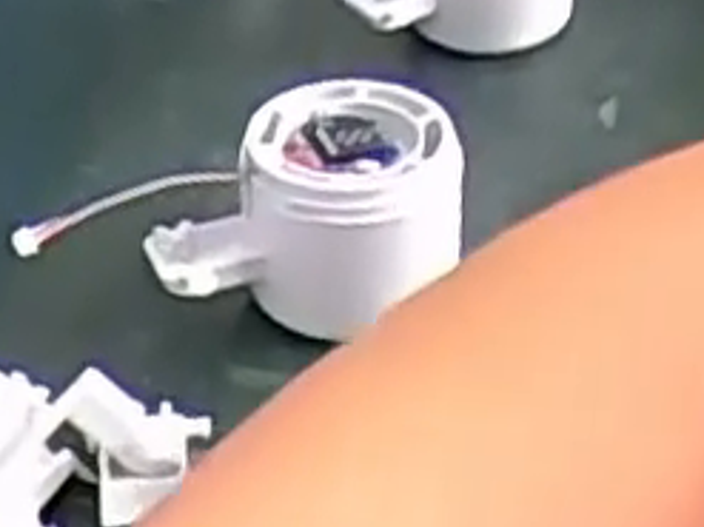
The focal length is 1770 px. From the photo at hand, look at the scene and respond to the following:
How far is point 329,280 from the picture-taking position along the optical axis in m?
0.467

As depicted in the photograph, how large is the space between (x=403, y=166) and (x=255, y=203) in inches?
1.57

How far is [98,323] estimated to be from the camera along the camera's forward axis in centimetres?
48.6

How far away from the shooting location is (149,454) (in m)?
0.424

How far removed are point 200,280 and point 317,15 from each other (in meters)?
0.162

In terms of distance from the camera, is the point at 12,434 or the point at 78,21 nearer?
the point at 12,434

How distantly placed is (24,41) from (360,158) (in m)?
0.245

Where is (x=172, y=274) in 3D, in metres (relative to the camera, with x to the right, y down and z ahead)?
(-0.047, 0.003, 0.463)

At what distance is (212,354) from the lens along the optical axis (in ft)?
1.550

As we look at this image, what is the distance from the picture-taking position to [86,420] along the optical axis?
1.365 ft

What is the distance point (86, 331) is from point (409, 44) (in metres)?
0.172

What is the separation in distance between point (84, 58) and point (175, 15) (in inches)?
1.43

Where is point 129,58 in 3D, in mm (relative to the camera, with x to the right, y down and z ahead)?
(-79, -73, 630)

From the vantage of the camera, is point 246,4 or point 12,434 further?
point 246,4

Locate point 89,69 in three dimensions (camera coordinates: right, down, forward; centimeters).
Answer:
(-9.3, -6.9, 63.4)

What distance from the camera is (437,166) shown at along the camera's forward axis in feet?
1.516

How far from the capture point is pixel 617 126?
0.571 metres

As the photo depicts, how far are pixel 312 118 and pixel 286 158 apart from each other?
24mm

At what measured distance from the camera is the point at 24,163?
0.562 meters

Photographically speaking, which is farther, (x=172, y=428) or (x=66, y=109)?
(x=66, y=109)

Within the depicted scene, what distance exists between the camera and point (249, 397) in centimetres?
46.2
